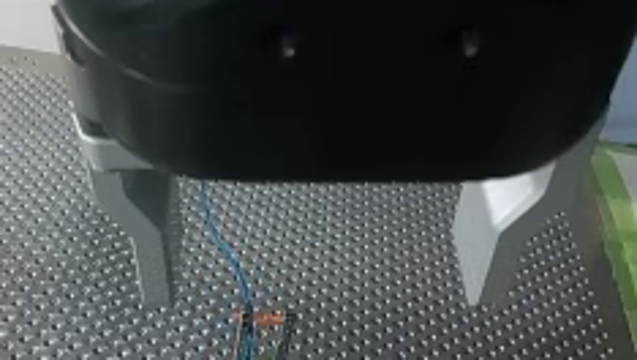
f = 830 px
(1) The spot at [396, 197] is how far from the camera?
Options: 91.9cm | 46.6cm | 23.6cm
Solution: 91.9cm
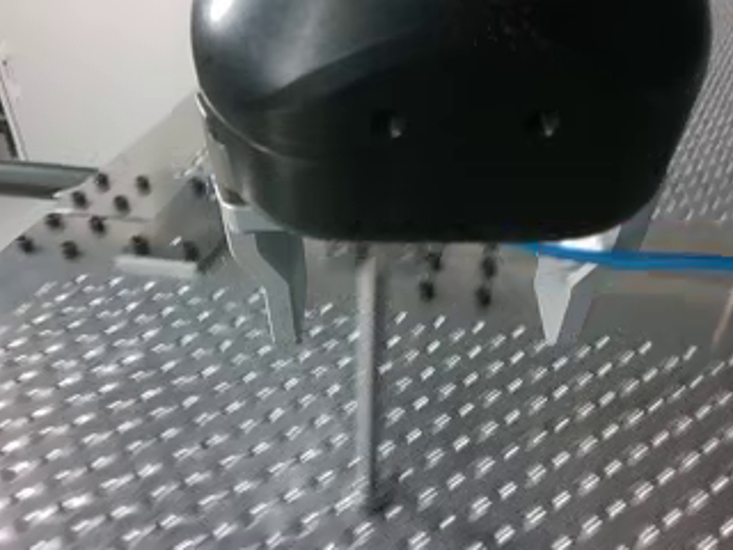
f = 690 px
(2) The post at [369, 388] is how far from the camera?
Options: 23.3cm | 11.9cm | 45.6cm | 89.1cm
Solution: 23.3cm
